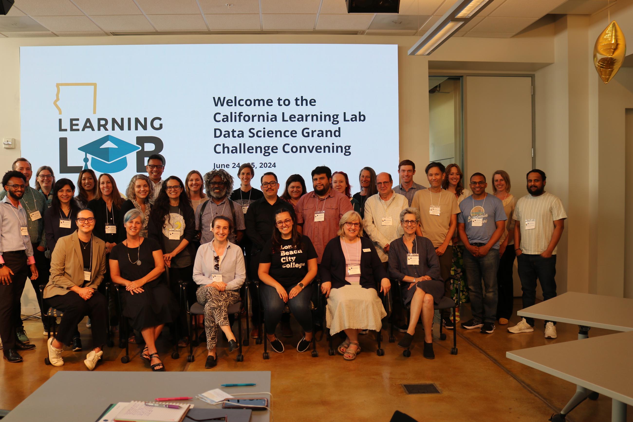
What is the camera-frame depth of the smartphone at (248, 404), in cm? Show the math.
Edge pixels: (222, 403), (268, 403)
Actual span across the view ~ 18.1 cm
Span in pixels = 268 - 222 = 46 px
Focal length ~ 440 px
Depth = focal length * actual span / span in pixels = 440 * 18.1 / 46 = 173.1 cm
